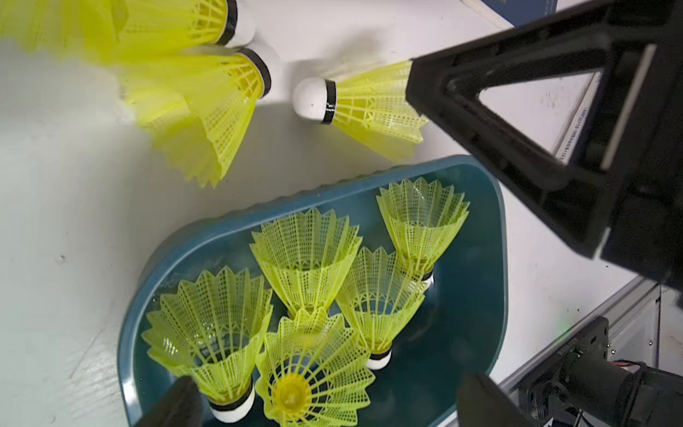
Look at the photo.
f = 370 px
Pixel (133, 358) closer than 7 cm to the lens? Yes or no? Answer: no
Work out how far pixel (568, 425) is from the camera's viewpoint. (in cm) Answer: 47.6 cm
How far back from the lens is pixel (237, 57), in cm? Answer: 18.5 cm
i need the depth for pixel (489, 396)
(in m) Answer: 0.087 m
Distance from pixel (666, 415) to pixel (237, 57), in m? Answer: 0.510 m
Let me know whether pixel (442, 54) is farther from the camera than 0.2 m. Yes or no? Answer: no
